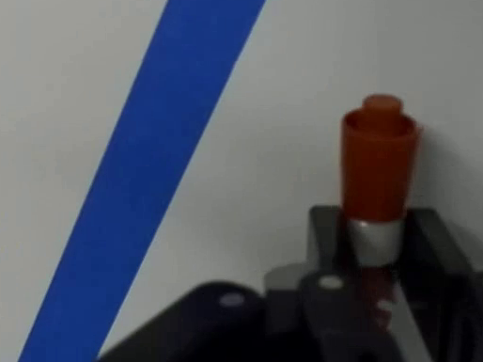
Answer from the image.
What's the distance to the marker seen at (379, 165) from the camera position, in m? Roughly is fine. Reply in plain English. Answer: The marker seen at (379, 165) sits 0.15 m from the camera.
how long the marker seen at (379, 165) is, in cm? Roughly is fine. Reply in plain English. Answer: From one end to the other, the marker seen at (379, 165) is roughly 4 cm.
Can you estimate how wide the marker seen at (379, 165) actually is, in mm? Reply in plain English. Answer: The width across the marker seen at (379, 165) works out to 15 mm.
